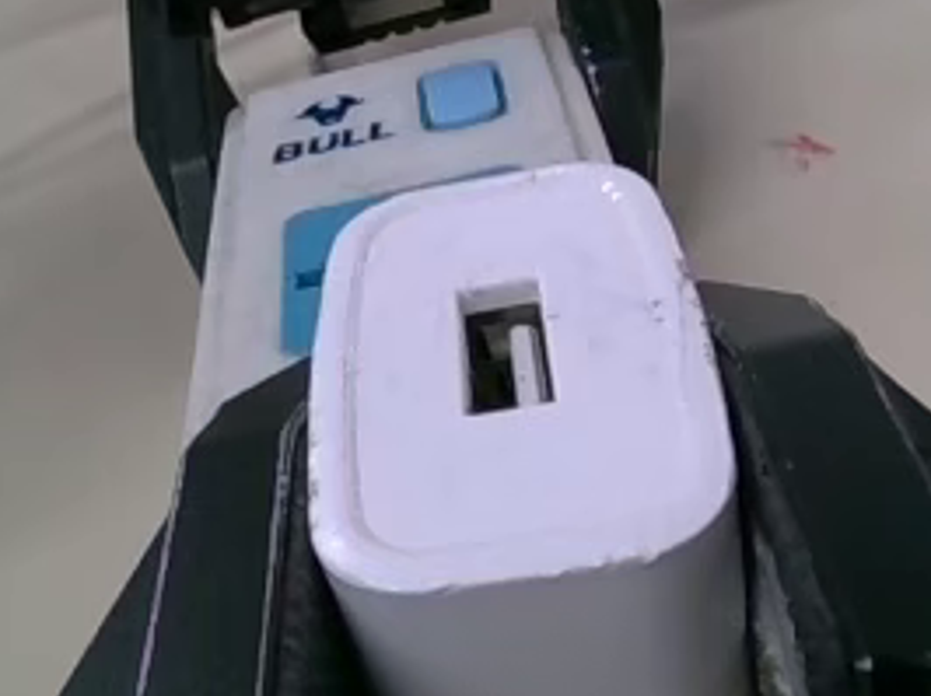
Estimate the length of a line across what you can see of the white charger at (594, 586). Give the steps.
Physical span ≈ 2.0 cm
Edge pixels: (347, 617), (739, 569)
Span in the image = sqrt((739 - 347)^2 + (617 - 569)^2) = 395 px
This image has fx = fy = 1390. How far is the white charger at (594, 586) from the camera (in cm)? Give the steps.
Depth = focal length * physical span / span in the image = 1390 * 2.0 / 395 = 7.0 cm
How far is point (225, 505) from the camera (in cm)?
7.7
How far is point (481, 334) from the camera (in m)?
0.087
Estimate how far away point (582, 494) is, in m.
0.071
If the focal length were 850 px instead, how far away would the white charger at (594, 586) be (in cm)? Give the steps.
Depth = focal length * physical span / span in the image = 850 * 2.0 / 395 = 4.3 cm
